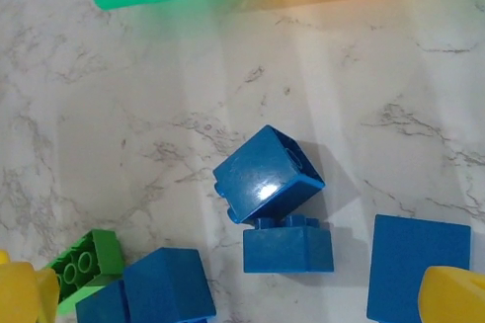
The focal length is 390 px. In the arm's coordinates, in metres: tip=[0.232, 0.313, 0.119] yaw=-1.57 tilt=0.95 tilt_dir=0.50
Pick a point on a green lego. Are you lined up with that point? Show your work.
Green lego: at (87, 264)
Spot straight below the gripper: (363, 285)
Error right in the image ≈ -0.173 m
Error up in the image ≈ 0.012 m
Image right, in the arm's axes = (cos(yaw), sin(yaw)) = (cos(-1.57), sin(-1.57)) = (0.001, -1.000)
Image up, in the arm's axes = (-sin(yaw), cos(yaw)) = (1.000, 0.001)
Move = error right × image right + error up × image up = -0.173 × (0.001, -1.000) + 0.012 × (1.000, 0.001) = (0.012, 0.173) m
New position = tip + move = (0.232, 0.313) + (0.012, 0.173) = (0.244, 0.486) m
Distance to move = √(0.012² + 0.173²) = 0.173 m
Lined up (within 0.02 m)? 0.173 ≥ 0.02, so no
